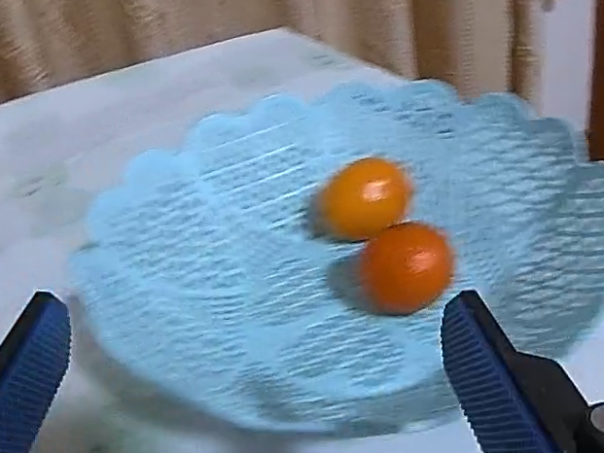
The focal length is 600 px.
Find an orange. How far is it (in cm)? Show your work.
Pixel: (405, 265)
Opposite edges: (366, 293), (446, 240)
Size in the image = √((446 - 366)² + (293 - 240)²) = 96 px
Actual size ≈ 3.7 cm
Depth = focal length × actual size / size in the image = 600 × 3.7 / 96 = 23.1 cm
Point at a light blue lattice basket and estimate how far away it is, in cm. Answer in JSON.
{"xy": [210, 288], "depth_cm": 26.1}
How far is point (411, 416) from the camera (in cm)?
15.4
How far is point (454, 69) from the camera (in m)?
0.92
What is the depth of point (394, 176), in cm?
27.1
